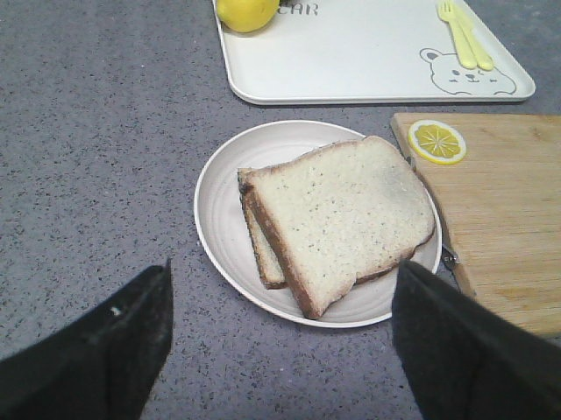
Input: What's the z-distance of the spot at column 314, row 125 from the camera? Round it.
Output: 40 cm
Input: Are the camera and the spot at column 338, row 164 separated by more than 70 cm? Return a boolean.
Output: false
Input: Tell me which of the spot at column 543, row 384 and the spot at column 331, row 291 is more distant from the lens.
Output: the spot at column 331, row 291
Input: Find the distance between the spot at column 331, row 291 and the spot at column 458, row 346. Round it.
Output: 22 cm
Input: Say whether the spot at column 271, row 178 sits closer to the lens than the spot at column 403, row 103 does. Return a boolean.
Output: true
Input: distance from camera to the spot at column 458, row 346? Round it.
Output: 8 cm
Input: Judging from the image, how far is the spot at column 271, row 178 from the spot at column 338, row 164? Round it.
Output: 6 cm
